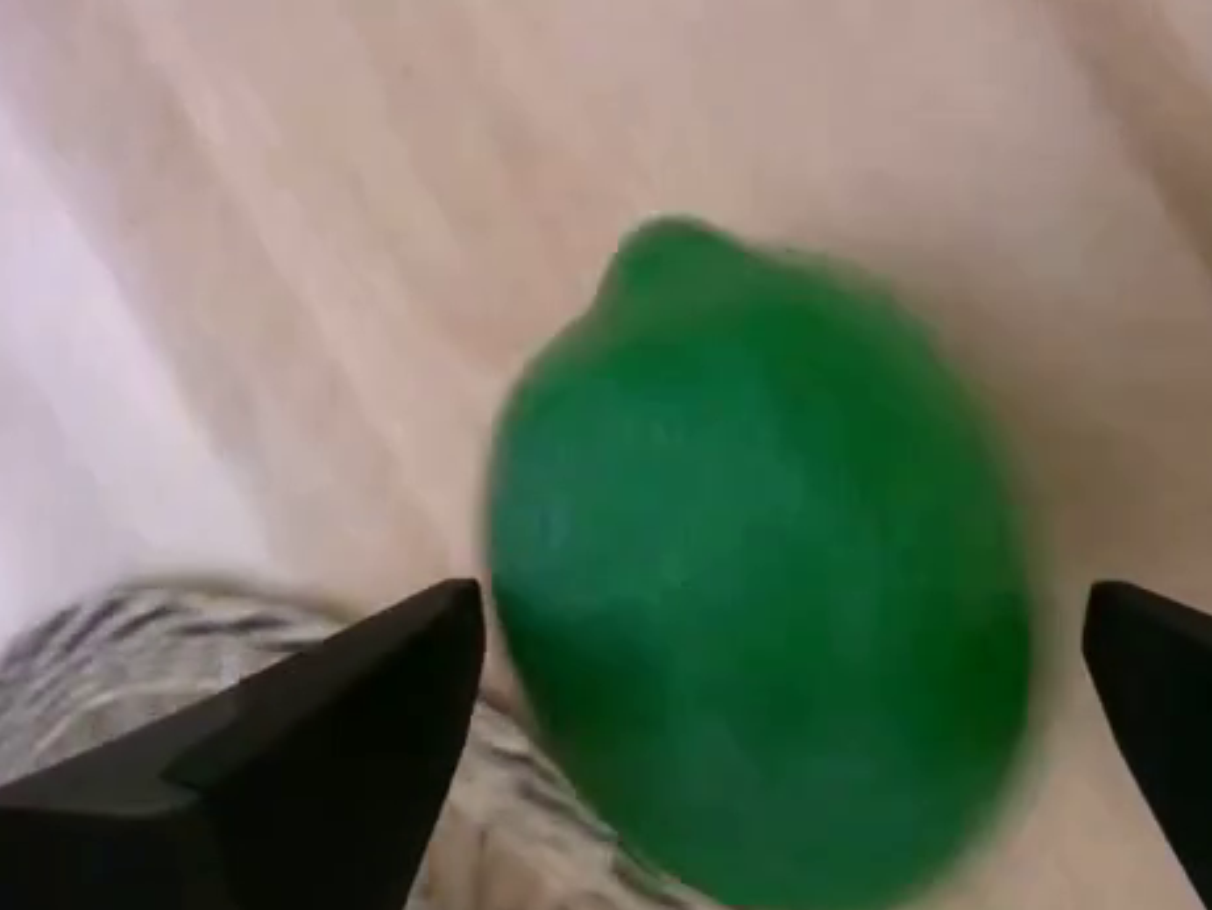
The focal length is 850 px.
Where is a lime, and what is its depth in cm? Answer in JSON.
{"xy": [755, 564], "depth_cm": 8.7}
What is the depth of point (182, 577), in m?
0.22
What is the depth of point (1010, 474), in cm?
12.7
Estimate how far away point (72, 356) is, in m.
0.21
